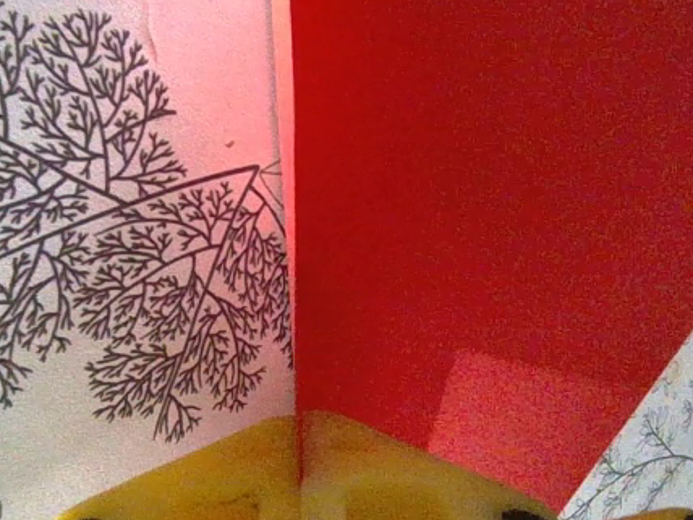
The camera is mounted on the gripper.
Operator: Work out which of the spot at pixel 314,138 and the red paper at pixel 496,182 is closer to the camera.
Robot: the spot at pixel 314,138
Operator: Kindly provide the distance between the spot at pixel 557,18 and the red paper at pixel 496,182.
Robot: ~35 millimeters
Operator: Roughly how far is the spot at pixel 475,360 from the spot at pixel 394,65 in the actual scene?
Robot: ~67 millimeters
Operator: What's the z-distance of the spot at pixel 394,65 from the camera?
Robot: ~115 millimeters
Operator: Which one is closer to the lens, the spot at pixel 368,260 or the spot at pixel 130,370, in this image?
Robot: the spot at pixel 130,370
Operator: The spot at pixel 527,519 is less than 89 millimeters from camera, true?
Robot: yes
